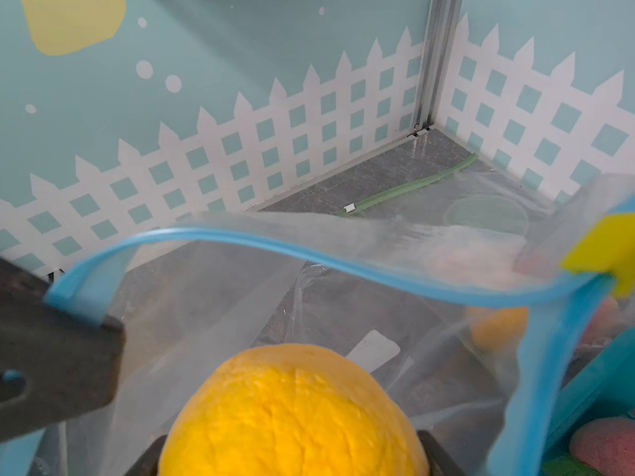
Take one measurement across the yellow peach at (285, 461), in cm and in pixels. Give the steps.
Physical size ≈ 6.7 cm
Edge pixels: (159, 461), (428, 461)
Size in pixels = 428 - 159 = 269 px
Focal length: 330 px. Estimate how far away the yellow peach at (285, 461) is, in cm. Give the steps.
Depth = focal length · physical size / size in pixels = 330 · 6.7 / 269 = 8.2 cm
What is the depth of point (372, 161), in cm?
59.2
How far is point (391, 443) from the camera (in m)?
0.08
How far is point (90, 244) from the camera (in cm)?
53.7
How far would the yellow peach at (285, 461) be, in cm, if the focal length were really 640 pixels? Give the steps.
Depth = focal length · physical size / size in pixels = 640 · 6.7 / 269 = 15.9 cm
